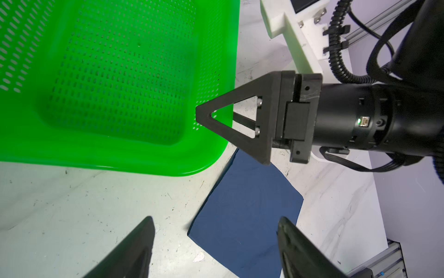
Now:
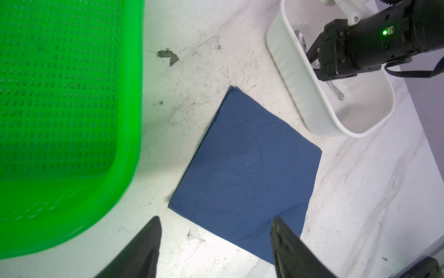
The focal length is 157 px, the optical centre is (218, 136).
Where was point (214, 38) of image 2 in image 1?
[249, 70]
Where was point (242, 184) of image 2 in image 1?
[254, 182]
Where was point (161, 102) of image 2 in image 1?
hidden
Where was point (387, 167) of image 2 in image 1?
[347, 195]
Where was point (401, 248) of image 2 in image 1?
[350, 256]
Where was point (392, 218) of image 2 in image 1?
[347, 233]
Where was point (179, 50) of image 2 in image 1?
hidden
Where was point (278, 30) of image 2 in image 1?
hidden
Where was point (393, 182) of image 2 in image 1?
[350, 207]
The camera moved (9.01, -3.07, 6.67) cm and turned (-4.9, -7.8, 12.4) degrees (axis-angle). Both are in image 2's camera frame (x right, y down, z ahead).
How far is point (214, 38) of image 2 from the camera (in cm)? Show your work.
Match in image 1: (249, 70)
Lens distortion: small, but non-square pixels can throw off triangulation
Depth ≈ 27.3 cm
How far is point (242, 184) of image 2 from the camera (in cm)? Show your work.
Match in image 1: (254, 182)
Lens distortion: small
Without the rotation = (254, 182) rotated by (4.9, 7.8, -12.4) degrees = (284, 158)
Disparity in x = 284 - 242 = 42 px
Pixels from centre = 284 - 218 = 66 px
Depth = (focal length · move right - pixels from centre · move ahead) / disparity = (157 · 9.01 - 66 · 6.67) / 42 = (1414.57 - 440.22) / 42 = 974.35 / 42 = 23.2 cm
